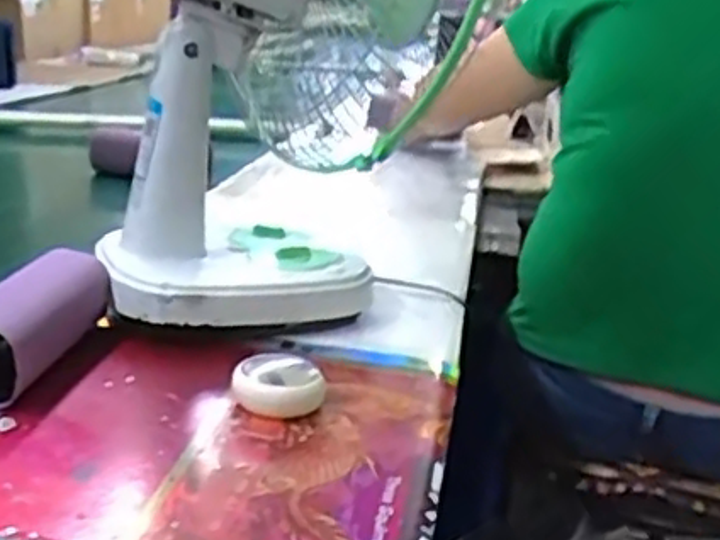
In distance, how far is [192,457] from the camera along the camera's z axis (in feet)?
1.89

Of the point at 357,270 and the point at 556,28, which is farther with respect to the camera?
the point at 556,28

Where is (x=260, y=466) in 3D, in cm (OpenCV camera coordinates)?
(-6.1, 12.0, 57.8)

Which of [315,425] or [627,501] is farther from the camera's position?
[627,501]

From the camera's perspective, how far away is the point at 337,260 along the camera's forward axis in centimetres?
81.3

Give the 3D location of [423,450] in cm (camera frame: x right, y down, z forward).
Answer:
(4.1, 11.7, 61.8)

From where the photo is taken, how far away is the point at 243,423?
2.077 ft

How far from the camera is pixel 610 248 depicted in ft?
3.48

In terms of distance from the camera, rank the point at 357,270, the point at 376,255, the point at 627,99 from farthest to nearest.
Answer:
the point at 376,255 > the point at 627,99 > the point at 357,270

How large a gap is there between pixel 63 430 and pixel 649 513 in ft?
2.23

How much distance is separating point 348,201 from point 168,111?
72.0 centimetres

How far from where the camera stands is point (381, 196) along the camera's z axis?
1504 millimetres

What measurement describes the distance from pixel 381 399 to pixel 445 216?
969mm

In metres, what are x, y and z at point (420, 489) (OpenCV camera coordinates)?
(0.036, 0.132, 0.572)

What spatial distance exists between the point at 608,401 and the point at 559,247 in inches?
6.91

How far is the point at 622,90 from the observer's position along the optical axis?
103.5 cm

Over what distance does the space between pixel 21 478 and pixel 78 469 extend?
33 mm

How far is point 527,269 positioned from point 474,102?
25.2cm

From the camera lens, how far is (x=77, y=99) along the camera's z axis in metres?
2.35

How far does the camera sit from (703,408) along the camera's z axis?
99.8cm

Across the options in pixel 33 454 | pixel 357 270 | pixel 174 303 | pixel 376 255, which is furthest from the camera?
pixel 376 255

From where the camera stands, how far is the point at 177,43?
29.05 inches

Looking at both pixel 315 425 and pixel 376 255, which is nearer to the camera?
pixel 315 425
